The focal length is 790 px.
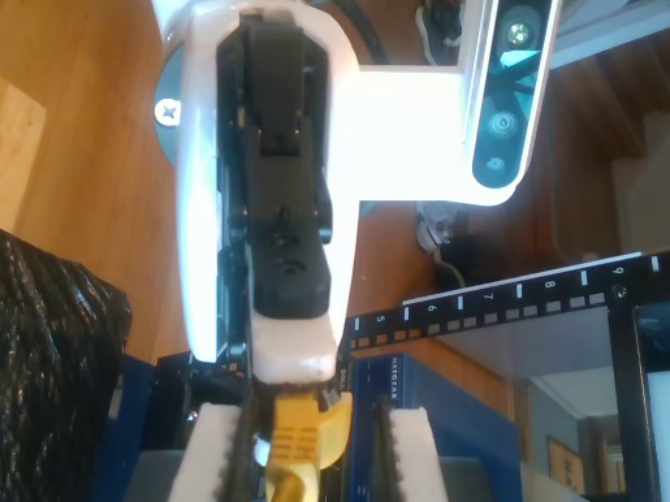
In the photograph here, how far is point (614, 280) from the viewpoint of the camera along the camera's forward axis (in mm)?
511

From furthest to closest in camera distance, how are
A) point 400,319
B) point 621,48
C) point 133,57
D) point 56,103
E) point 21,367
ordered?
point 621,48 > point 133,57 > point 56,103 > point 400,319 > point 21,367

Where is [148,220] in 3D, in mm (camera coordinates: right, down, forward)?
(-443, -73, 1883)

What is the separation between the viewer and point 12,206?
702 mm

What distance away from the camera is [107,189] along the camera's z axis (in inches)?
70.39

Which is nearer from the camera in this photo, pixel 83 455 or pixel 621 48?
pixel 83 455

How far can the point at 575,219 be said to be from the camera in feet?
13.765

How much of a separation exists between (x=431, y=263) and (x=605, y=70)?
1482 mm

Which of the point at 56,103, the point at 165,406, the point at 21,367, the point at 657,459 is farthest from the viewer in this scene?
the point at 56,103

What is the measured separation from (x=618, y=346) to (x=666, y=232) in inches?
162.05

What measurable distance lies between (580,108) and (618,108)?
0.203 m

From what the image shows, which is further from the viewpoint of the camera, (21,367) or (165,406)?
(165,406)

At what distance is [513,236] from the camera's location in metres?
3.839

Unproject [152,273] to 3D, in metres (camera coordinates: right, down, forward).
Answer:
(-0.429, 0.054, 1.860)

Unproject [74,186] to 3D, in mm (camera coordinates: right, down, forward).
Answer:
(-563, -140, 1713)

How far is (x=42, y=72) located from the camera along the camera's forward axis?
1.699 meters

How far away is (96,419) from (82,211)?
118.9 centimetres

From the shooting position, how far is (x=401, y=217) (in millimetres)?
3617

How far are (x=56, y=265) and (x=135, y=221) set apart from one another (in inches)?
50.28

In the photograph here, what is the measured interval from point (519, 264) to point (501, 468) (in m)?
3.178

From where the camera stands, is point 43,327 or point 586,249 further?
point 586,249

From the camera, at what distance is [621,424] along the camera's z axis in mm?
485

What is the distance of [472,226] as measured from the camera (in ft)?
13.020
